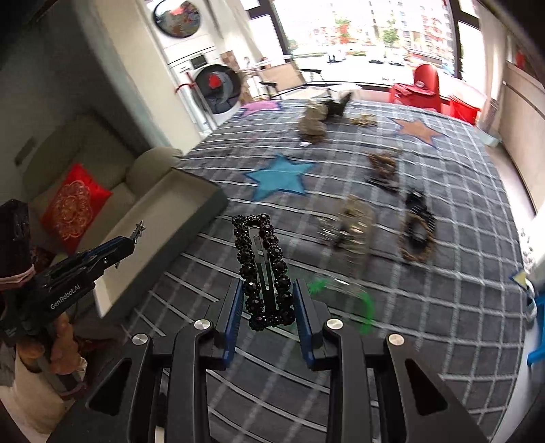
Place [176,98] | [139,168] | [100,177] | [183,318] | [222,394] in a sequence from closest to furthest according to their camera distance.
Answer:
[222,394] → [183,318] → [139,168] → [100,177] → [176,98]

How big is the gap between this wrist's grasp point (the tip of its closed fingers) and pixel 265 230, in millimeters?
38

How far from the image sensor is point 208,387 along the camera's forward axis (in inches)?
6.97

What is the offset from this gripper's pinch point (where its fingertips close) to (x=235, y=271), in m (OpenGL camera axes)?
(-0.040, -0.013, -0.130)

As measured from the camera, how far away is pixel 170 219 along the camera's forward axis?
0.360m

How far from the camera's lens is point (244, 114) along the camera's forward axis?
0.609 meters

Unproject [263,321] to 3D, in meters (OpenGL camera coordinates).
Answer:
(-0.002, -0.047, -0.105)

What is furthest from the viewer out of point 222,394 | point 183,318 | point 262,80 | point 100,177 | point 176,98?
point 262,80

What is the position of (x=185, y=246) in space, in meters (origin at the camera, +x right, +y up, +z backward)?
(-0.125, -0.021, -0.306)

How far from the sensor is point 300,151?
1.241 ft

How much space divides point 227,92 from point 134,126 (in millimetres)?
1121

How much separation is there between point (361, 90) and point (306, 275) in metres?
2.078

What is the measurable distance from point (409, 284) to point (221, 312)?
0.202 metres

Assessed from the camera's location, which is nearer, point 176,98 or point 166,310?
point 166,310

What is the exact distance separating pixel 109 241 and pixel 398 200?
0.361 meters

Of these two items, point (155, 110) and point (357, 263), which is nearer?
point (357, 263)

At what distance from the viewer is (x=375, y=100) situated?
4.881 feet

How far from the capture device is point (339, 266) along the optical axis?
0.224 m

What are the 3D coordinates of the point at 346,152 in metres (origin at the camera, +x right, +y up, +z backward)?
(0.144, 0.144, -0.340)

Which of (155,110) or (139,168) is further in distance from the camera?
(155,110)

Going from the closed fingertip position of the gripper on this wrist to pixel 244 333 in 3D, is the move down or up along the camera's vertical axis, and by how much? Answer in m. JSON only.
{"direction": "down", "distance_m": 0.072}

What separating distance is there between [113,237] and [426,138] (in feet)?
2.338

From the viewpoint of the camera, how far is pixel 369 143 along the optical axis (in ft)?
1.113

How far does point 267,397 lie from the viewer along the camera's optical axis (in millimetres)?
159

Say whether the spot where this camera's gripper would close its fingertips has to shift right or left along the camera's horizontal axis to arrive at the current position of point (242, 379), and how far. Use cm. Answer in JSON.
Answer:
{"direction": "left", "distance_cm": 2.6}

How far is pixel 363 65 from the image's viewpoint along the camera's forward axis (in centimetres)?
140.5

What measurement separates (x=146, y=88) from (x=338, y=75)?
1809 mm
